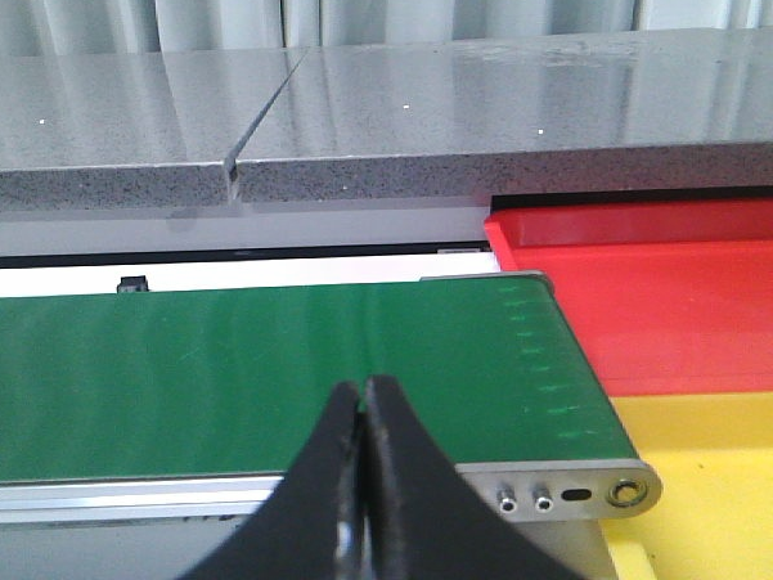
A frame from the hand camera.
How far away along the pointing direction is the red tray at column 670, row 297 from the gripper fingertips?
Around 34.4 centimeters.
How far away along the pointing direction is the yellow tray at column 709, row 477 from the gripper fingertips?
Around 16.9 centimeters.
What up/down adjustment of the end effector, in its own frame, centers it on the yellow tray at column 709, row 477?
Down by 14.9 centimeters.
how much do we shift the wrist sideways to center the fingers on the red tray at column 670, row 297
Right by 23.0 centimeters.
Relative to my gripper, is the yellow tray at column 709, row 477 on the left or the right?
Right.
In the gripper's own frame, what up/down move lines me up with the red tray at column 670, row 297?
Down by 12.7 centimeters.
